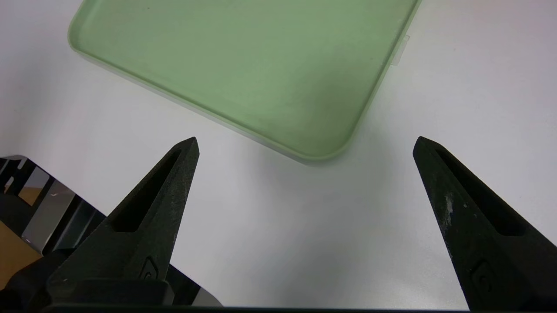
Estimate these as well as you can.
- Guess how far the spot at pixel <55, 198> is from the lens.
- 0.44 m
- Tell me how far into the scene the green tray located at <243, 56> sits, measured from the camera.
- 0.29 m
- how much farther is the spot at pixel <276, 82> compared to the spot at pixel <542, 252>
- 0.21 m
